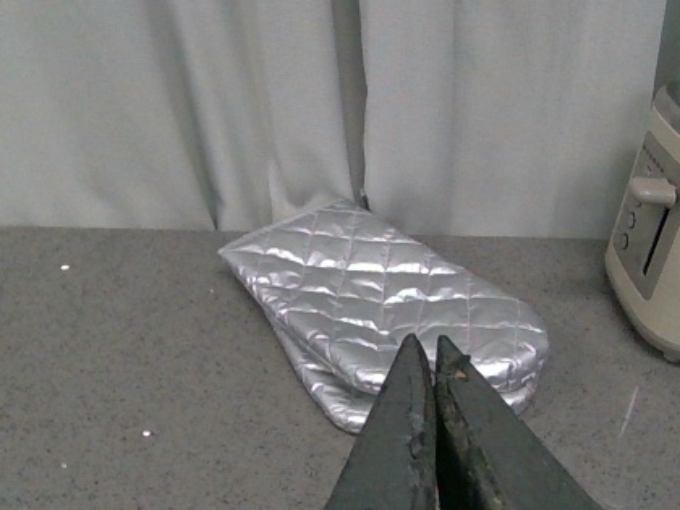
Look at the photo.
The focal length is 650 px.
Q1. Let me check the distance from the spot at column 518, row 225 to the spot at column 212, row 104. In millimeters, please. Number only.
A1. 327

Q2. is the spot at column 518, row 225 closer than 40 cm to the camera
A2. No.

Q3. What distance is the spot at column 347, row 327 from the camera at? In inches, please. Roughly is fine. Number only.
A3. 19

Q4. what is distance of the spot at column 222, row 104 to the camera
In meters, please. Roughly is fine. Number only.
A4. 0.60

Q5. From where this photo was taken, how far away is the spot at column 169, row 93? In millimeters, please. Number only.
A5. 582

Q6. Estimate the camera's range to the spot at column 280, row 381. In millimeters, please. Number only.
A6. 492

